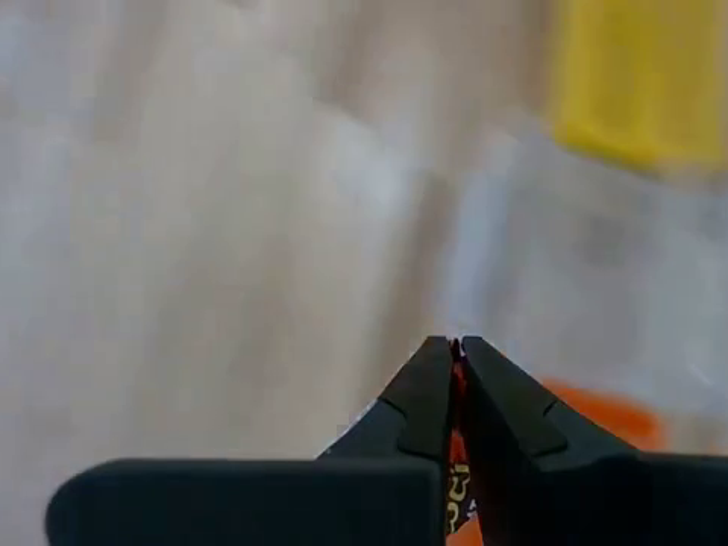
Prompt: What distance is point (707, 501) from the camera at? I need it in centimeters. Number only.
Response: 3.3

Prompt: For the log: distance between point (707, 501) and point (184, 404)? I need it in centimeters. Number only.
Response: 29.9

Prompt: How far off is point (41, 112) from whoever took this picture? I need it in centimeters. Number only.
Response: 29.3

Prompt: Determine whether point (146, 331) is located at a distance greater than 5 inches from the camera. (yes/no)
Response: Yes

